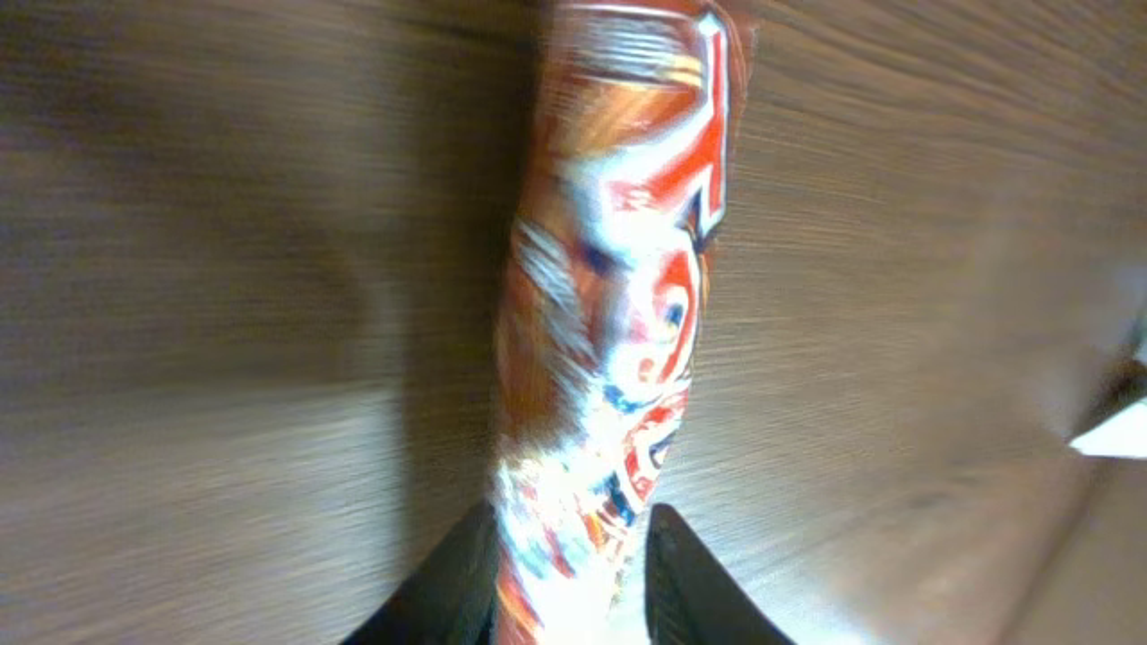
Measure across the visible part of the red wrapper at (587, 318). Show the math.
Real size ≈ 2.9 cm
Endpoints: (503, 303), (695, 338)
Size in the image = √((695 - 503)² + (338 - 303)²) = 195 px
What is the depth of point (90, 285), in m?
0.075
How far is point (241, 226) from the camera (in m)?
0.082
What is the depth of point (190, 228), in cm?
7.9
